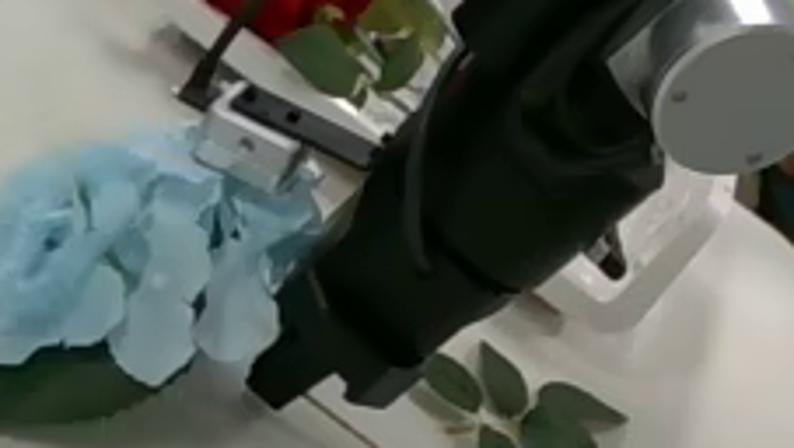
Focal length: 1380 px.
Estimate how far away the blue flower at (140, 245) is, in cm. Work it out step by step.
True size ≈ 9.6 cm
Opposite edges: (120, 146), (167, 380)
Size in the image = √((167 − 120)² + (380 − 146)²) = 239 px
Depth = focal length × true size / size in the image = 1380 × 9.6 / 239 = 55.4 cm
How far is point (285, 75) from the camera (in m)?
0.790
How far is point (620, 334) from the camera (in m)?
0.866
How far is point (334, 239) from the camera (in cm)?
54.4
